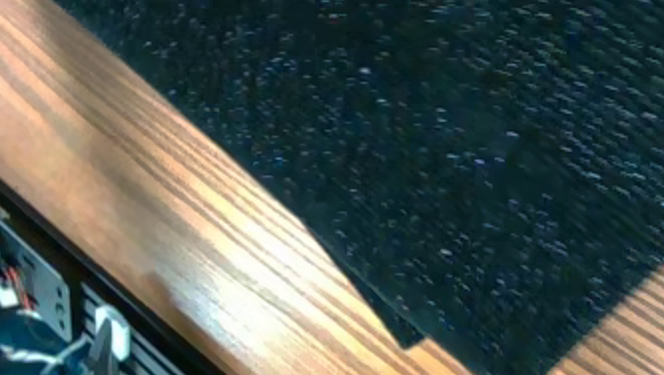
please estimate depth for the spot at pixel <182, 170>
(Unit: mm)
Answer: About 344 millimeters.
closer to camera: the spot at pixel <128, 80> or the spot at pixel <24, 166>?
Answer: The spot at pixel <128, 80>.
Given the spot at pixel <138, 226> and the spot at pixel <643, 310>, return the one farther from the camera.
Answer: The spot at pixel <138, 226>.
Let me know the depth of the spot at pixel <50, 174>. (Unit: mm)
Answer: About 441 millimeters.
